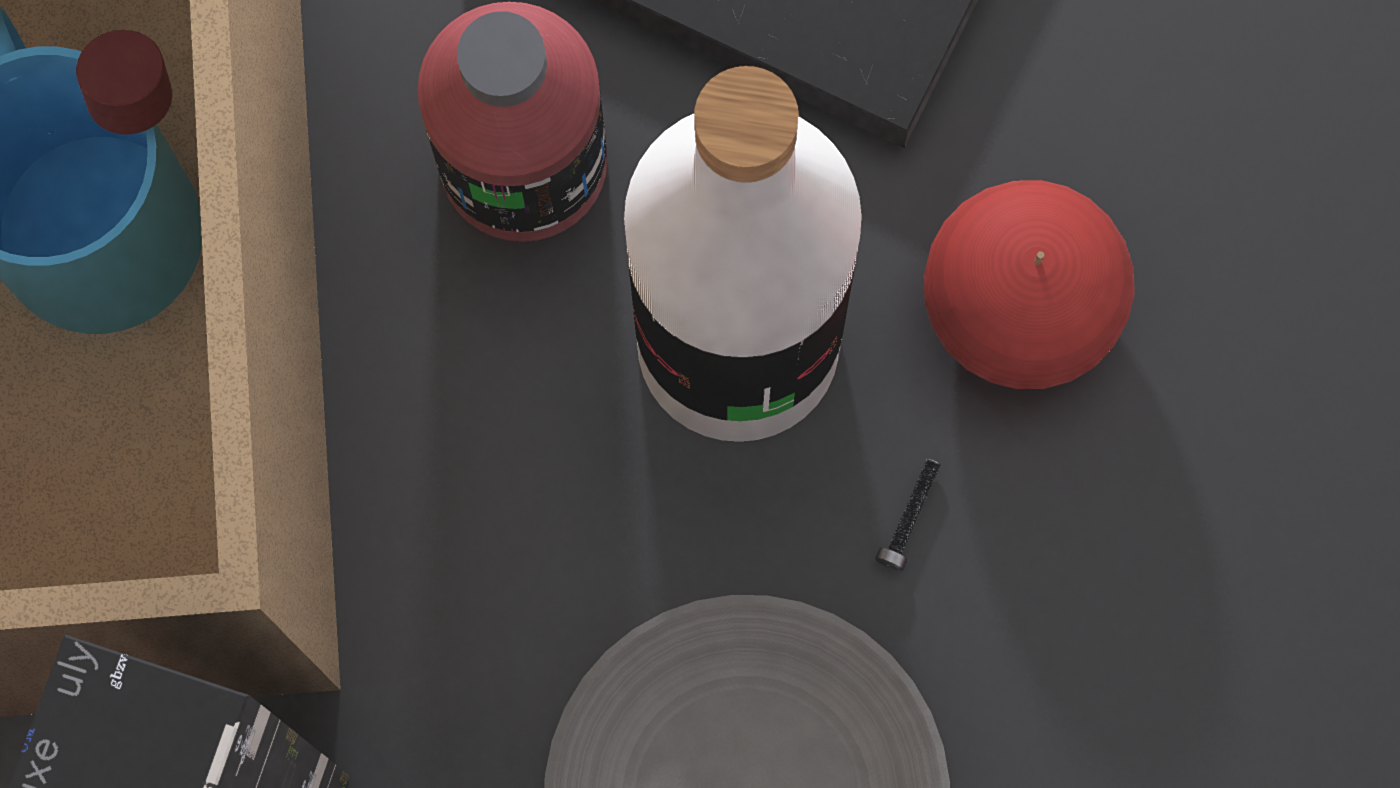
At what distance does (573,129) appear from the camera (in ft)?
3.796

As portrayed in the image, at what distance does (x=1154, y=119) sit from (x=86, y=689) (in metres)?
0.504

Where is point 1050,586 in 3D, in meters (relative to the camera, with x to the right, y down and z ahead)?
(0.130, 0.071, 1.223)

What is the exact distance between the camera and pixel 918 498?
1.222 meters

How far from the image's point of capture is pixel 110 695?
0.948 meters

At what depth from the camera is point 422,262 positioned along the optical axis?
1.249 metres

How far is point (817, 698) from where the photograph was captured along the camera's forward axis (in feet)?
3.966

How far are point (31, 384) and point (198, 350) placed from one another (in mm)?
63

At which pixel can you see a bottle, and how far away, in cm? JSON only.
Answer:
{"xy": [514, 120], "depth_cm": 114.2}

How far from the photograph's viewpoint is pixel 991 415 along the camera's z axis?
123.6 centimetres

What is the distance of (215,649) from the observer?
1.082 m

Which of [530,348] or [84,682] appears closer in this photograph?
[84,682]

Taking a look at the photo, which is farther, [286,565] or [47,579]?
[47,579]

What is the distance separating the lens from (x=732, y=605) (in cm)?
119.8

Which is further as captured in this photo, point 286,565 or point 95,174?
point 95,174

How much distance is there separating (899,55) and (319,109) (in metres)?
0.221

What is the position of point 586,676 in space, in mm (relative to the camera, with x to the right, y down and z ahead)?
(-41, 102, 1193)

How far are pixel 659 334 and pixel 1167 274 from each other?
0.775 feet
